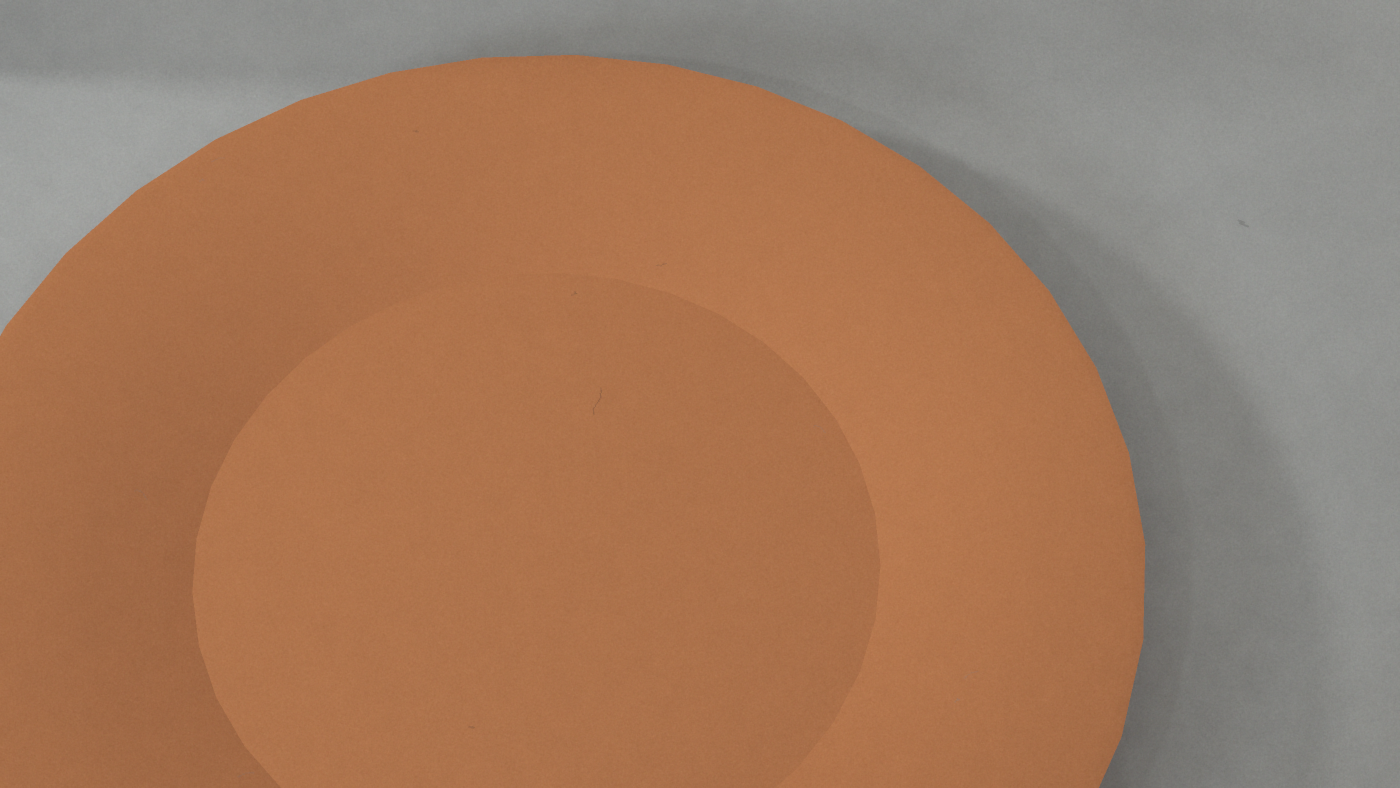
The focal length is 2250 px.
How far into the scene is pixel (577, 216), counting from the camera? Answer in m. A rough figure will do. 0.51 metres
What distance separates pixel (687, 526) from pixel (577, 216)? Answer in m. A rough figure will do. 0.08 metres
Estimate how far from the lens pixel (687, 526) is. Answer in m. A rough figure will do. 0.47 metres
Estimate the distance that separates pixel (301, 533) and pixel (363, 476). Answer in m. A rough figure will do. 0.02 metres
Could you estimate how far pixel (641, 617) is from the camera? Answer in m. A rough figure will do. 0.46 metres
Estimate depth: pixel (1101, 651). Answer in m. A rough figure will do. 0.44 metres
